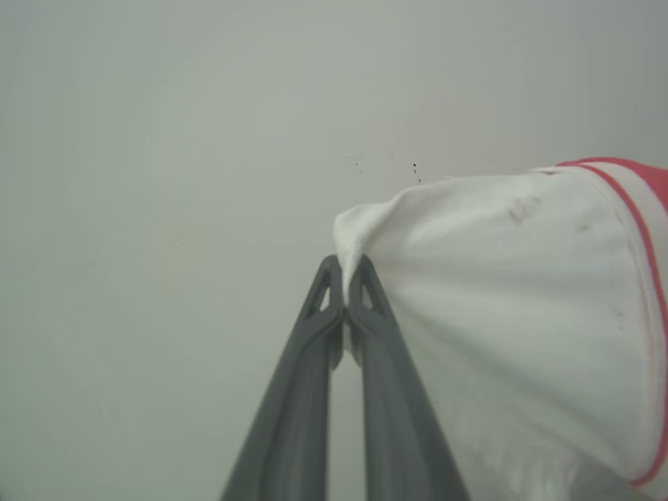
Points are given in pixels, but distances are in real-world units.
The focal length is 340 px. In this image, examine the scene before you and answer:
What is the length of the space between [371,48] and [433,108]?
134 mm

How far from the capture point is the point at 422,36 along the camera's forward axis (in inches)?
20.21

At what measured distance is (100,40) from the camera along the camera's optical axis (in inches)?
19.52

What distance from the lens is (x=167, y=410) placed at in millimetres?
525

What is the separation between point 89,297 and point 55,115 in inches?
10.37

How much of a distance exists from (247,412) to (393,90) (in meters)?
0.541

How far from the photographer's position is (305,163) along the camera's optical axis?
514 millimetres

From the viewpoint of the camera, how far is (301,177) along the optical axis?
51.4 centimetres

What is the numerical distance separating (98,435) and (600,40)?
1.018 metres

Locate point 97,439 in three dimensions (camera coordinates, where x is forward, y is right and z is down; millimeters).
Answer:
(525, -348, 279)

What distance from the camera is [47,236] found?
0.503 metres

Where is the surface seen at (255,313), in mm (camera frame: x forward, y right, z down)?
(520, -116, 93)

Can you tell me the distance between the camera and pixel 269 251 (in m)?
0.515

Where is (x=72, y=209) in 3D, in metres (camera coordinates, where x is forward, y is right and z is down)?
(0.503, -0.371, -0.059)

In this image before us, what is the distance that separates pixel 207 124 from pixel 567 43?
0.594m

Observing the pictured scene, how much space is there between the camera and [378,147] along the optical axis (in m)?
0.517

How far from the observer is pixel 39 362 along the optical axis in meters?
0.511

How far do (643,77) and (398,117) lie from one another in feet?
1.450
